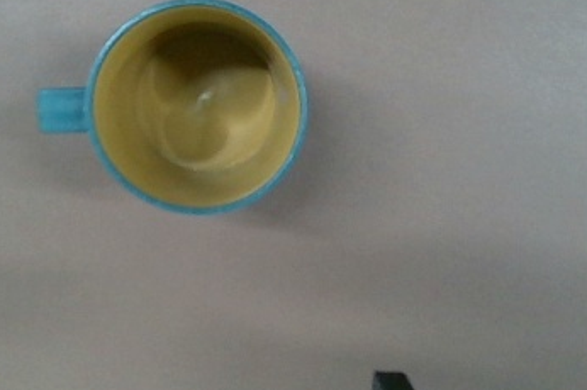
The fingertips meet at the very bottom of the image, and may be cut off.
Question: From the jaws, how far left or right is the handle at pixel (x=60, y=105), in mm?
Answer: 64 mm to the left

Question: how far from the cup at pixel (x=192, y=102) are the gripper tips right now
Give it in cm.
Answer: Roughly 19.6 cm

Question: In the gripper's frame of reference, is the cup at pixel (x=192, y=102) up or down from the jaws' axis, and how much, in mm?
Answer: 62 mm up

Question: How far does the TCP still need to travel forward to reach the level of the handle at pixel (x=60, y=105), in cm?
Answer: Roughly 14.3 cm

